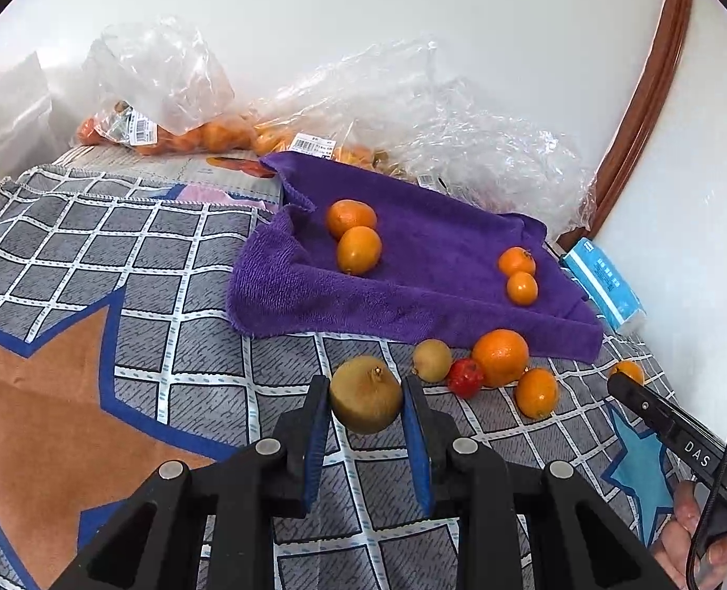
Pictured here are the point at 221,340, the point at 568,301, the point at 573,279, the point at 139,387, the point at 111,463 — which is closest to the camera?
the point at 111,463

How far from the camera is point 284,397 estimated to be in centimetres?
14.4

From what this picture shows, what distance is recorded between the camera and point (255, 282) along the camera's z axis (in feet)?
0.501

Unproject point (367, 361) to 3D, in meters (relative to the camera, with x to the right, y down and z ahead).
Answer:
(0.001, 0.024, 0.114)

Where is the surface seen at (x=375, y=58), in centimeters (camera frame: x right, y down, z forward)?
(1.4, -29.7, 32.5)

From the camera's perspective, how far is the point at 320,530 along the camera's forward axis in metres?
0.098

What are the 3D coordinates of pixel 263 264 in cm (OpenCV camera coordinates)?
(-4.9, -1.5, 15.4)

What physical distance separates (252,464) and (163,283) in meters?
0.143

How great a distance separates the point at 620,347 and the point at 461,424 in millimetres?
327

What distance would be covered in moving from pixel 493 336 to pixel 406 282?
84 mm

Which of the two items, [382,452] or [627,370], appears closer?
[382,452]

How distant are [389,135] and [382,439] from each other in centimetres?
38.7

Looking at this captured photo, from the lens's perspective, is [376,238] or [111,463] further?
[376,238]

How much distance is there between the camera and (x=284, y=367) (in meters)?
0.158

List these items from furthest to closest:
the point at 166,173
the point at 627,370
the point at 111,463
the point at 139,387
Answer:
the point at 166,173
the point at 627,370
the point at 139,387
the point at 111,463

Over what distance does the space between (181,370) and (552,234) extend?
2.111 feet

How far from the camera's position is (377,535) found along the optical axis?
0.338ft

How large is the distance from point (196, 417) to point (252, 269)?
0.075 metres

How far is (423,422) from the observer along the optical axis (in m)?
0.087

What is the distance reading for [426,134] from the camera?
39.8cm

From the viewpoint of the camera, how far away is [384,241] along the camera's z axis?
292 mm

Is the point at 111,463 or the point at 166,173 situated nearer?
the point at 111,463

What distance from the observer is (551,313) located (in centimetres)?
31.1
